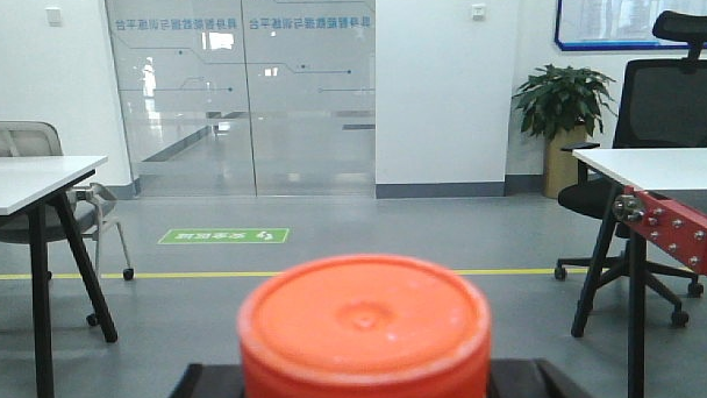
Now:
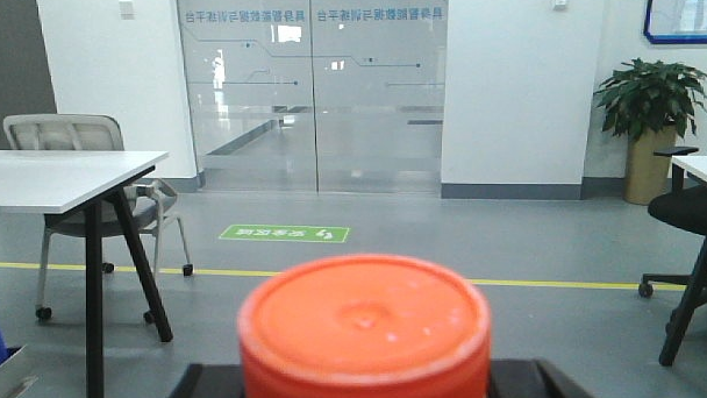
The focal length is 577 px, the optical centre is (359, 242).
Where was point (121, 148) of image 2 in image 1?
[59, 153]
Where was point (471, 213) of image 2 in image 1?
[405, 211]
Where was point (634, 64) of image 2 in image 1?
[546, 69]
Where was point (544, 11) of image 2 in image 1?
[464, 20]
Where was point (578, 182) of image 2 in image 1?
[501, 179]
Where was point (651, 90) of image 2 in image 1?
[562, 93]
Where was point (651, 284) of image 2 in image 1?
[565, 268]
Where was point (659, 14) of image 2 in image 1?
[568, 23]
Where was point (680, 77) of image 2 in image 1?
[588, 81]
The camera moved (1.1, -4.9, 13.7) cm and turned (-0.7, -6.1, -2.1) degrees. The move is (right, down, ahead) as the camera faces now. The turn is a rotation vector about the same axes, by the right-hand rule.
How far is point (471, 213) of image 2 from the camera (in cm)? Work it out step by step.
Same point in image 1: (405, 211)
Lens distortion: small
Without the rotation = (405, 211) rotated by (0.7, 6.1, 2.1) degrees = (469, 206)
Shift in y = 206 - 213 = -7 px, too small to triangulate
Depth ≈ 377.4 cm
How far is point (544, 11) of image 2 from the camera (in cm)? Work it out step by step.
Same point in image 1: (464, 20)
Lens distortion: small
Without the rotation = (464, 20) rotated by (0.7, 6.1, 2.1) degrees = (538, 11)
Shift in x = 538 - 544 = -6 px, too small to triangulate
Depth ≈ 363.2 cm
